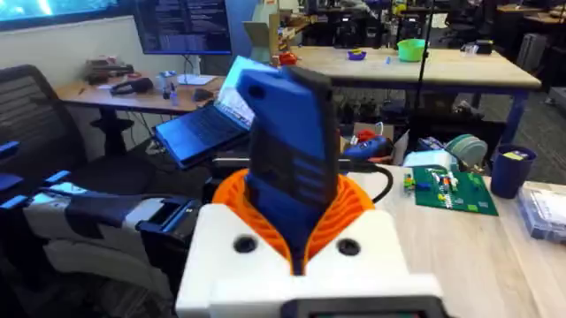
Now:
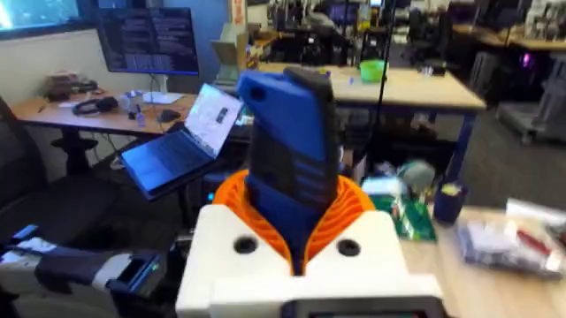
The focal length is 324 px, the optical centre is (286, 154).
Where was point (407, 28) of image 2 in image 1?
[445, 14]
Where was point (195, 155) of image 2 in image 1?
[229, 127]
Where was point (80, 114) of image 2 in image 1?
[117, 94]
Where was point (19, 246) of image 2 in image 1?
[50, 188]
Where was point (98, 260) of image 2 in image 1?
[129, 202]
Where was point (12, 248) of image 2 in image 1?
[44, 190]
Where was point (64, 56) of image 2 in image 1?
[102, 42]
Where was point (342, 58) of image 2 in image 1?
[377, 43]
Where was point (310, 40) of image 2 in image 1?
[345, 19]
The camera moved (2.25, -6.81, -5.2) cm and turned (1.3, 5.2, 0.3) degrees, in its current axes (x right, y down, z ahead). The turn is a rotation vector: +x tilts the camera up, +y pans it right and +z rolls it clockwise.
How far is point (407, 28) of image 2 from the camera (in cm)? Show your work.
Same point in image 1: (445, 14)
Lens distortion: small
With the camera's turn undone = (445, 14) rotated by (-1.3, -5.2, -0.3) degrees = (408, 27)
Shift in x = 408 − 407 = 1 px, too small to triangulate
Estimated depth ≈ 683.3 cm
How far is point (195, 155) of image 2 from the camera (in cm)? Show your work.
Same point in image 1: (229, 127)
Lens distortion: small
With the camera's turn undone = (229, 127) rotated by (-1.3, -5.2, -0.3) degrees = (198, 134)
Shift in y = 134 − 155 = -21 px
Pixels from centre = 134 − 154 = -20 px
Depth = (focal length × move down − pixels from centre × move ahead) / shift = (324 × (-6.81) − (-20) × (-5.2)) / (-21) = (-2206.44 − 104) / (-21) = -2310.44 / (-21) = 110.0 cm
